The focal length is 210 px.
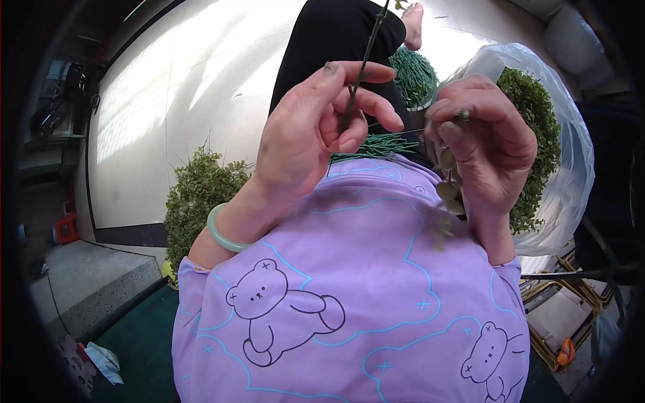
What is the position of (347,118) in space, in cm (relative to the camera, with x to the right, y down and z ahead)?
(1.1, -6.2, 15.5)

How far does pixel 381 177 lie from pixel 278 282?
0.618 feet

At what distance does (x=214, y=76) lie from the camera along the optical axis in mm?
724

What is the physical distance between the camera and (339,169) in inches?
10.79

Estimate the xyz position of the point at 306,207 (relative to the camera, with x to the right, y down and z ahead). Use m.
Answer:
(-0.030, 0.011, 0.223)

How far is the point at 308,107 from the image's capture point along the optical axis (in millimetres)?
113

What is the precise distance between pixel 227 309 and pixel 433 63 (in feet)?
2.90

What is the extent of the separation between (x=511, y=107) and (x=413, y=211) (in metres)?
0.16

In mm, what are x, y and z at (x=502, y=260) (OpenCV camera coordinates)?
(237, 89, 206)

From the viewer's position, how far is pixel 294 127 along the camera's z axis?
114 mm

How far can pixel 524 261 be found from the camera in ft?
2.49

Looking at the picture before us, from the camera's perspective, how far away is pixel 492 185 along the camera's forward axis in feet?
0.34

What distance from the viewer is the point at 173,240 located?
67.0 centimetres

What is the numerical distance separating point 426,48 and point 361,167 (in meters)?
0.78

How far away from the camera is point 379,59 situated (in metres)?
0.24

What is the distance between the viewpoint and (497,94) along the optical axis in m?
0.07
